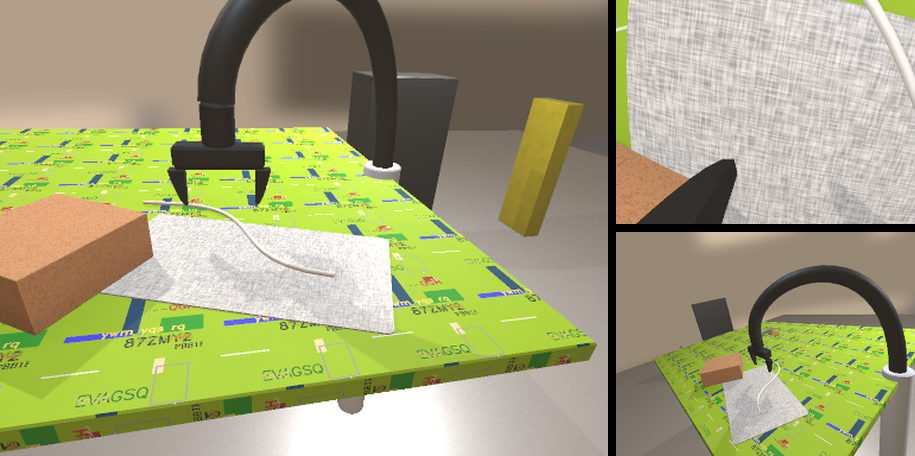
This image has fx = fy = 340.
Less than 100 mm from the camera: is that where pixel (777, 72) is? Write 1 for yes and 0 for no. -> 0
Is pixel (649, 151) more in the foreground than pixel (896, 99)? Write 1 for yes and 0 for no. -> 0
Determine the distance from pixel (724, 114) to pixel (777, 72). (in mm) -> 43 mm
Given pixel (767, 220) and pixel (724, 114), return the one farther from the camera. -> Pixel (767, 220)
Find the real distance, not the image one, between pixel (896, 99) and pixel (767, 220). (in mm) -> 126 mm
